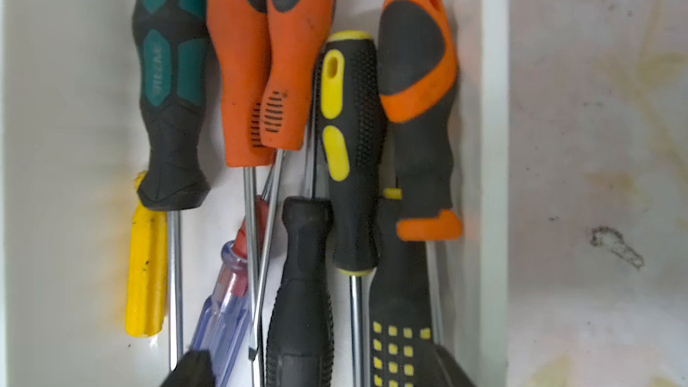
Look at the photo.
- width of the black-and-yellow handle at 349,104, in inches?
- 0.8 inches
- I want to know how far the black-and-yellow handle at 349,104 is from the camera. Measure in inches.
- 5.9 inches
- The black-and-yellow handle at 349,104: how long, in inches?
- 3.3 inches
